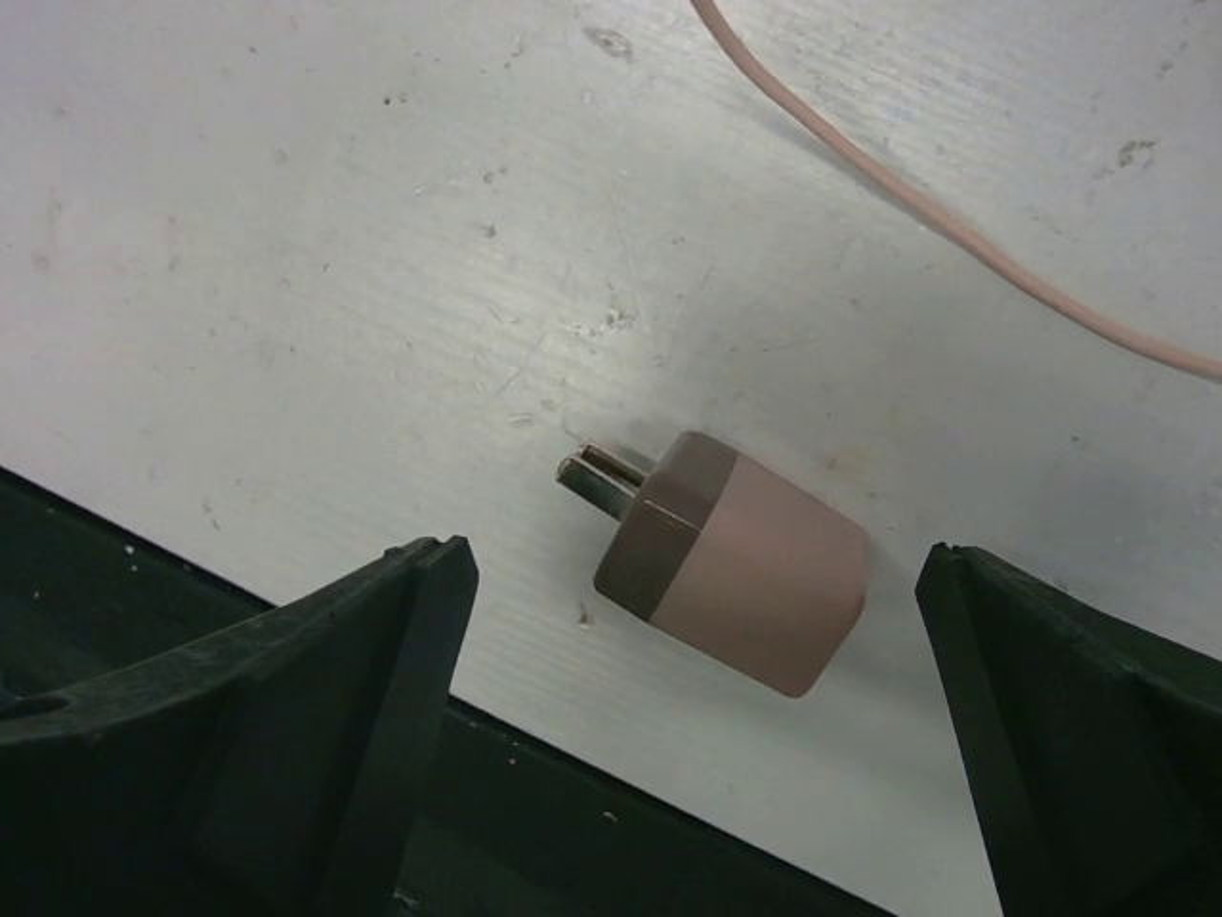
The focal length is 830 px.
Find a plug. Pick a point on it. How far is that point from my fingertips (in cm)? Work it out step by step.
Where the fingertips would meet: at (695, 559), depth ≈ 14.9 cm
Plug: at (737, 562), depth ≈ 14.2 cm
Ahead = object depth - fingertip depth = 14.2 - 14.9 = -0.7 cm
Right of the fingertips ≈ 0.7 cm
Down from the fingertips ≈ 0.0 cm
Distance = sqrt(ahead^2 + right^2 + down^2) = sqrt((-0.7)^2 + 0.7^2 + 0.0^2) = 1.0 cm
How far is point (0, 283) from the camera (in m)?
0.204
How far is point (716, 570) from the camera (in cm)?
14.3
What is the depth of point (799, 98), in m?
0.160
